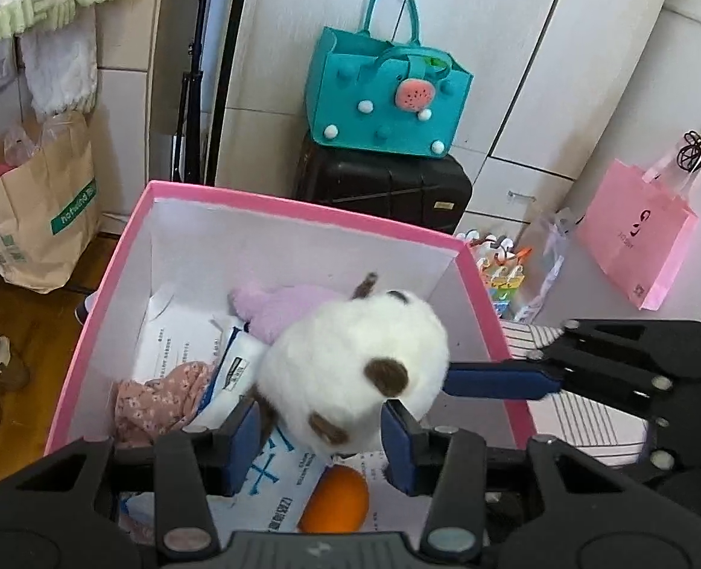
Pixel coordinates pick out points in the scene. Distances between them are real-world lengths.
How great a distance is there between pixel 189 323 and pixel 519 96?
0.986 meters

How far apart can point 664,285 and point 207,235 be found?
3.196 feet

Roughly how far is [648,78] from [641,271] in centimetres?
54.1

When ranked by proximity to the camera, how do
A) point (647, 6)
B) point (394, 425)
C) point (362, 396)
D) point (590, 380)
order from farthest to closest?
point (647, 6) > point (590, 380) > point (362, 396) > point (394, 425)

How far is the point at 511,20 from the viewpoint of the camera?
0.827 m

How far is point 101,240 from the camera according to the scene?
3.704ft

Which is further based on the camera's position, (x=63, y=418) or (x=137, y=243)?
(x=137, y=243)

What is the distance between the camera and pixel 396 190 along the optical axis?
2.785ft

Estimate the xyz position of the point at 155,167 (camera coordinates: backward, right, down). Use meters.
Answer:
(-1.106, -0.518, -0.322)

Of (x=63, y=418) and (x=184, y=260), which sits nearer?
(x=63, y=418)

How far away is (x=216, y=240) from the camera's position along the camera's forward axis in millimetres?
261

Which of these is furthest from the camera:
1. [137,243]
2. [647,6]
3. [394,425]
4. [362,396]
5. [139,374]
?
[647,6]

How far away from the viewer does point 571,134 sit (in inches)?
42.14

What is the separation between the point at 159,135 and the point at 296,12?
1.663 feet

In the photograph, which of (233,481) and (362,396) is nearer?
(233,481)

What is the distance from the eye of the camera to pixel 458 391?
195 mm

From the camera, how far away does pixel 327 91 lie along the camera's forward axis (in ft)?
2.374

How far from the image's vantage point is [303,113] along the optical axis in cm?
92.4

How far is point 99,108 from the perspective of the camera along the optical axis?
2.966 ft

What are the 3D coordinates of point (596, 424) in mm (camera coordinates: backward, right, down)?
(-346, 223, 121)

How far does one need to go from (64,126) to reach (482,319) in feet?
2.985

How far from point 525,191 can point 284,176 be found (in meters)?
0.672

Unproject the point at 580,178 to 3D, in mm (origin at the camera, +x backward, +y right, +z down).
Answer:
(-1172, 676, -315)
